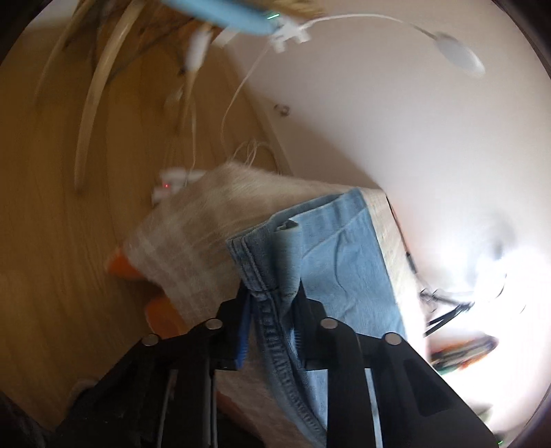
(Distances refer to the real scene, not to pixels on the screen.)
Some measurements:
The distance separating the spot at 174,142 and the spot at 403,163 is roughly 70.5 centimetres.
The range from the camera to the spot at 224,337 is 7.4 centimetres.
Taking depth into account, the spot at 331,151 and the spot at 224,337 are 75.0 centimetres apart.
In camera coordinates, the spot at 331,151 has a depth of 71.3 centimetres.
